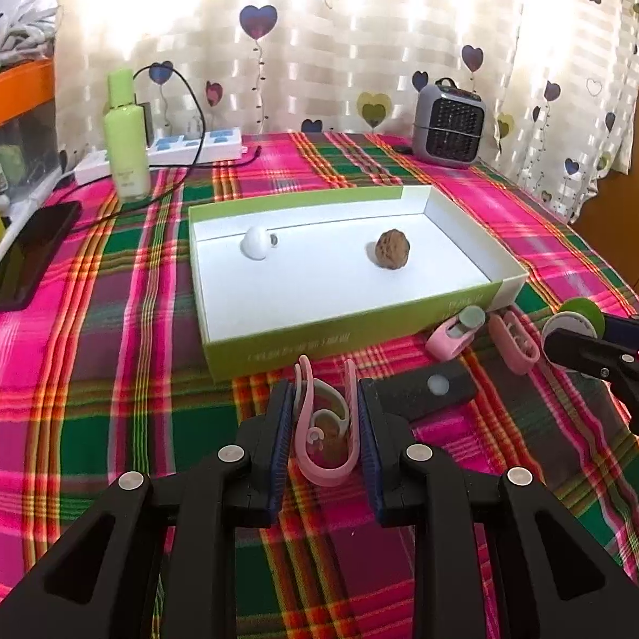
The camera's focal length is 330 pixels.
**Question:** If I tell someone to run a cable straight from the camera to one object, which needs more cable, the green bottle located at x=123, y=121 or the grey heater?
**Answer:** the grey heater

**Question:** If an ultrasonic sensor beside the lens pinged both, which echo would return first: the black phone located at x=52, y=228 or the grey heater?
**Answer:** the black phone

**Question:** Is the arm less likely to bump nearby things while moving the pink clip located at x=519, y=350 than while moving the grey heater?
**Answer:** yes

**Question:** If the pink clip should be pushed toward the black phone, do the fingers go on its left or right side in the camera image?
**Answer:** right

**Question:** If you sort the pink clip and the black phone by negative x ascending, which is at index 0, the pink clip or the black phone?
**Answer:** the pink clip

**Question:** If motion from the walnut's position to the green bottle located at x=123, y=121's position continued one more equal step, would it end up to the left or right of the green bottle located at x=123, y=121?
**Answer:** left

